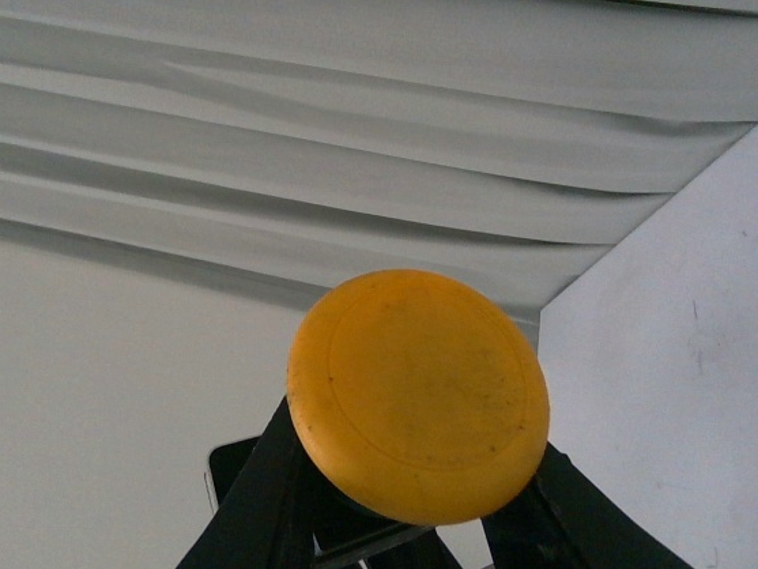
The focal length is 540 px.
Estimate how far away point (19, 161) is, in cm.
64.9
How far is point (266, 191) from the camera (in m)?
0.63
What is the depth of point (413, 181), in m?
0.58
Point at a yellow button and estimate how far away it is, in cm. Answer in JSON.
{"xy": [418, 387], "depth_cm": 7.1}
